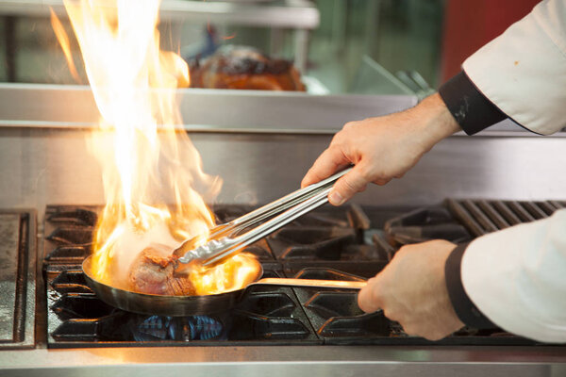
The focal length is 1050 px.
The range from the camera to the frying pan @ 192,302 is 138.3 cm.
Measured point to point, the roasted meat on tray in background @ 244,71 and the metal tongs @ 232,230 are 102.2 cm apart.
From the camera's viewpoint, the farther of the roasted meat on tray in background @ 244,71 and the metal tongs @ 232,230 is the roasted meat on tray in background.
